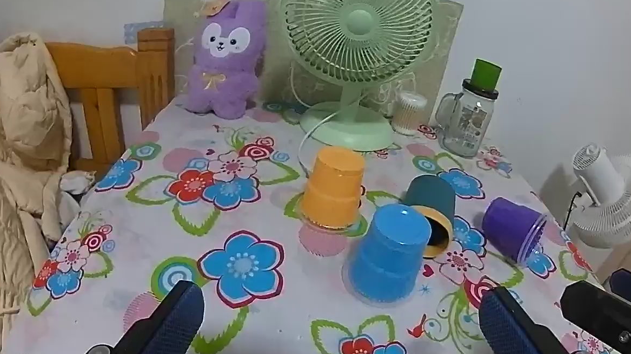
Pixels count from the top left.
Comparing the purple plush toy with the orange cup at column 333, row 190, which is smaller in real life?
[A] the purple plush toy
[B] the orange cup
[B]
Seen in the photo, is the purple cup at column 513, row 226 positioned left or right of the orange cup at column 333, row 190?
[A] right
[B] left
[A]
hey, quick one: if someone slid the purple plush toy over to the orange cup at column 333, row 190, would it be getting closer to the camera or farther from it?
[A] farther
[B] closer
[B]
Relative to the orange cup at column 333, row 190, where is the white fan at column 622, row 188 along the camera's left/right, up/down and forward/back axes?
[A] right: 745 mm, then up: 3 mm, then forward: 285 mm
[B] left: 745 mm, then up: 3 mm, then forward: 285 mm
[A]
Relative to the purple cup at column 513, row 226, tell me if the purple plush toy is right or left in the image.
[A] left
[B] right
[A]
Image question: is the purple plush toy up or down from the orange cup at column 333, row 190?
[A] down
[B] up
[B]
Seen from the camera, does the purple cup at column 513, row 226 have to move closer or farther to get over to the white fan?
[A] closer
[B] farther
[B]
